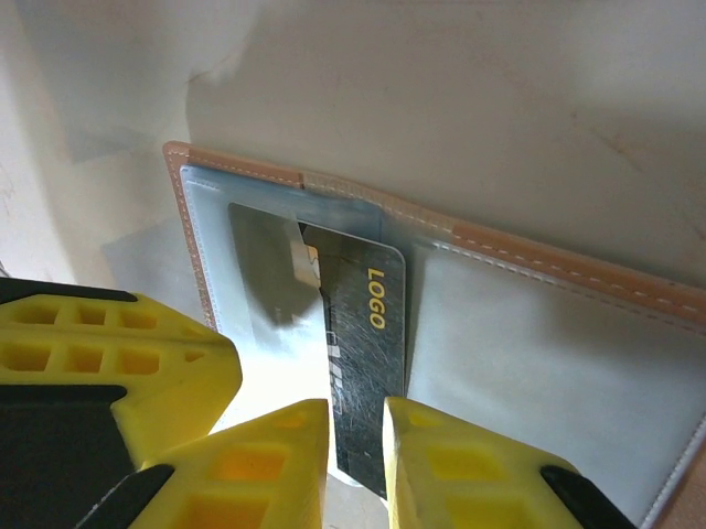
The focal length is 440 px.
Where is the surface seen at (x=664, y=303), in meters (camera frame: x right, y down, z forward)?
(0.049, 0.006, 0.067)

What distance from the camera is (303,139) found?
0.104 metres

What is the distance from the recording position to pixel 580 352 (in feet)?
0.264

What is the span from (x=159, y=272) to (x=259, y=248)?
0.299ft

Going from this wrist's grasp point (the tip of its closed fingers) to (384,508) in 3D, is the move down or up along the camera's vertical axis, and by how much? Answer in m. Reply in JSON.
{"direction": "down", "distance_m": 0.056}

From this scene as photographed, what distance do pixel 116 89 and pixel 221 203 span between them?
64mm

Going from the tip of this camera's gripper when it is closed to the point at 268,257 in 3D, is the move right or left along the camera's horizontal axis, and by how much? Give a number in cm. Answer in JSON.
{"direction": "left", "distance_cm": 2.6}

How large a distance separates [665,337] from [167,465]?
8.1 centimetres

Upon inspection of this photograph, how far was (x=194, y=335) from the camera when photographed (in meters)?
0.128

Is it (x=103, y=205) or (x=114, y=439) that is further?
(x=103, y=205)

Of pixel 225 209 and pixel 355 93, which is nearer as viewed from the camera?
pixel 355 93

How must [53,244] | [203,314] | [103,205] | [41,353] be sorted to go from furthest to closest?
1. [53,244]
2. [103,205]
3. [203,314]
4. [41,353]

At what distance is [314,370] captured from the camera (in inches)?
5.55

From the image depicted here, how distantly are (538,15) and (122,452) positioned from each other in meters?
0.120

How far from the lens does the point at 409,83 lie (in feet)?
0.264

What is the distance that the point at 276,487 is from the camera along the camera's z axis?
2.30 inches

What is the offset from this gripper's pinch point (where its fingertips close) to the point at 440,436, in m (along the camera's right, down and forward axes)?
(0.014, -0.005, -0.022)

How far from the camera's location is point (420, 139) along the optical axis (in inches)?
3.31

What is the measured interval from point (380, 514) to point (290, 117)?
14.4cm

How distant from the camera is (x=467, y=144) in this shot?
3.08 inches

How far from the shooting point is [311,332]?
13.2 cm

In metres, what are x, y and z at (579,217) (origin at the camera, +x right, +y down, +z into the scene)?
(0.038, -0.008, 0.071)

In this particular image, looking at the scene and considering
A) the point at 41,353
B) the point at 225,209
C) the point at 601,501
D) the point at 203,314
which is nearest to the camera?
the point at 601,501

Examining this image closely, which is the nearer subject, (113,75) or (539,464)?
(539,464)

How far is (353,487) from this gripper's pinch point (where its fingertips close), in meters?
0.089

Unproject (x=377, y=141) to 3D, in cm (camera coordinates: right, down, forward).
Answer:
(0.6, -2.6, 9.1)

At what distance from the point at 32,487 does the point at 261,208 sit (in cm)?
8.4
